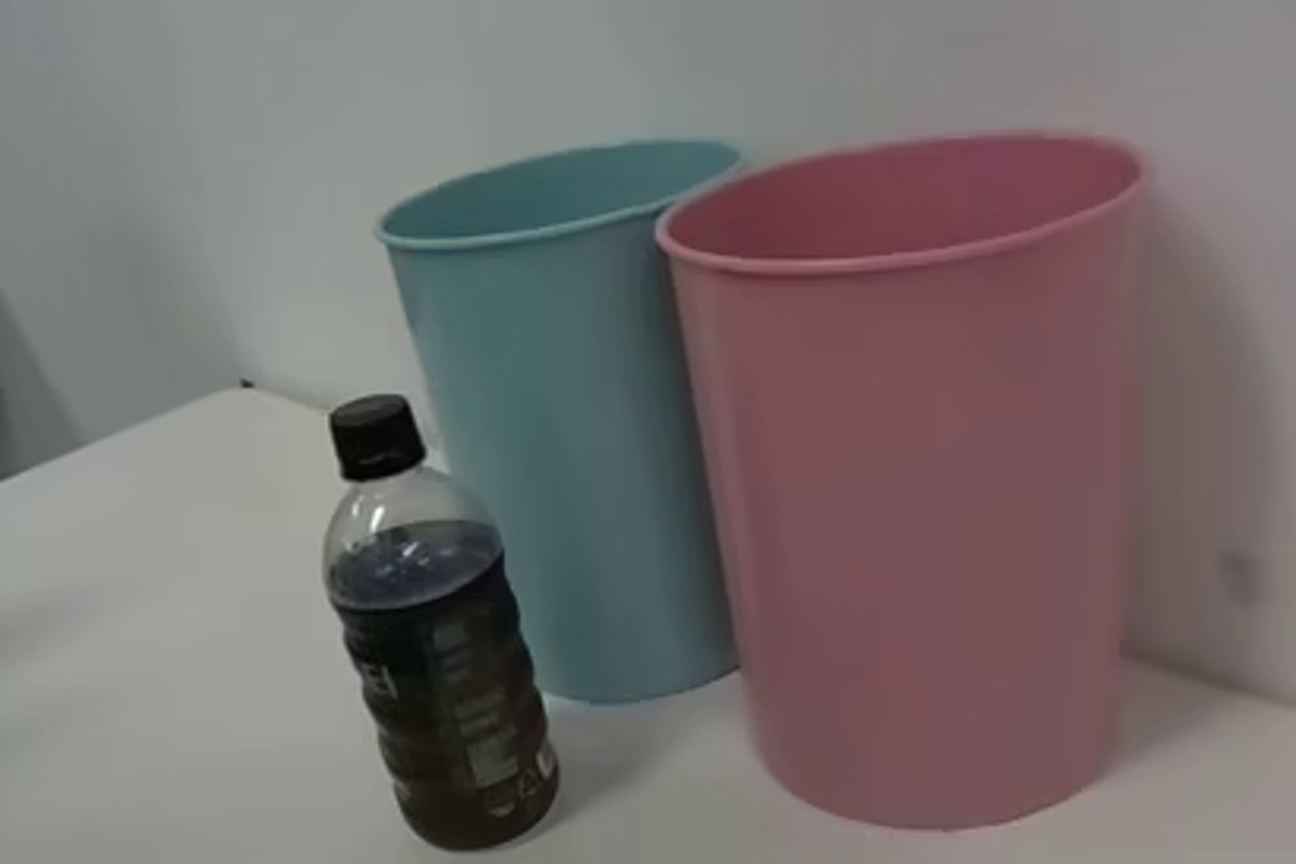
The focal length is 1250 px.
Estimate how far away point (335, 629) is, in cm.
69.2
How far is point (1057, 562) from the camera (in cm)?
41.4
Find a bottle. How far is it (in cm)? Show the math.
Location: (443, 670)
Edge pixels: (368, 400), (488, 847)
Apparent size = sqrt((488 - 368)**2 + (847 - 400)**2) = 463 px
Physical size ~ 18.4 cm
Depth = focal length * physical size / apparent size = 1250 * 18.4 / 463 = 49.7 cm
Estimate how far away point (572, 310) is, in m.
0.482
